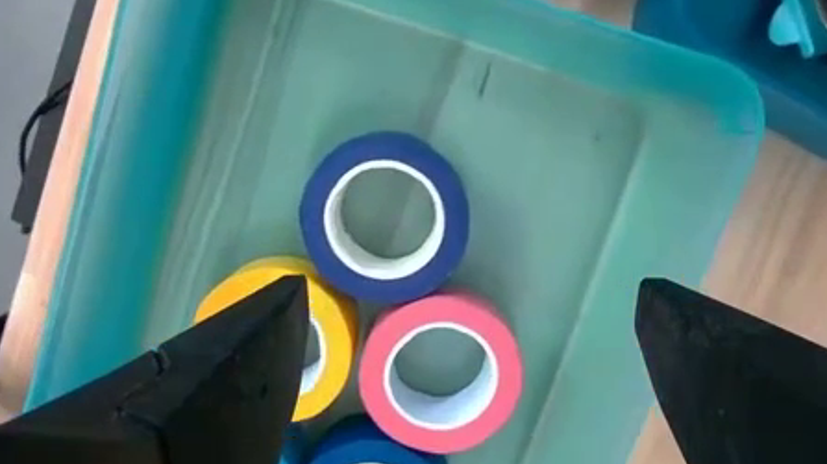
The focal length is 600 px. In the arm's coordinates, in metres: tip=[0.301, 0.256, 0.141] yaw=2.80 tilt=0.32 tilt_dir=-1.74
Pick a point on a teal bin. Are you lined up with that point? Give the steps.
Teal bin: pixel (300, 41)
Where the gripper would land: (468, 256)
Error right in the image: about -0.064 m
Error up in the image: about 0.081 m
Image right, in the arm's axes = (cos(yaw), sin(yaw)) = (cos(2.80), sin(2.80)) = (-0.942, 0.335)
Image up, in the arm's axes = (-sin(yaw), cos(yaw)) = (-0.335, -0.942)
Move = error right * image right + error up * image up = -0.064 * (-0.942, 0.335) + 0.081 * (-0.335, -0.942) = (0.033, -0.098) m
Target = tip + move = (0.301, 0.256) + (0.033, -0.098) = (0.334, 0.158) m
Distance to move = sqrt(0.033^2 + (-0.098)^2) = 0.103 m
Lined up (within 0.02 m)? 0.103 >= 0.02, so no
